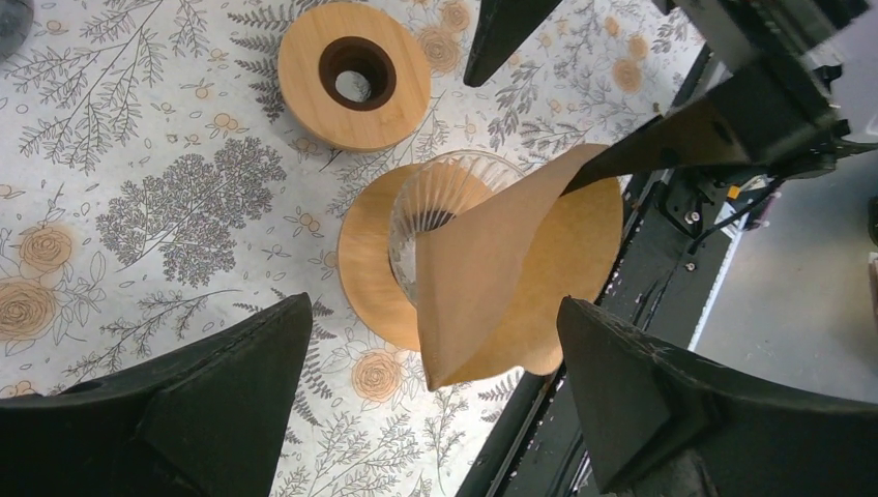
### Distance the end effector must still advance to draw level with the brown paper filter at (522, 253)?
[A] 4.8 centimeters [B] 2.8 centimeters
B

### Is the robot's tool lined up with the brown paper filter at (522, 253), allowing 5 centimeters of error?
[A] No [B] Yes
B

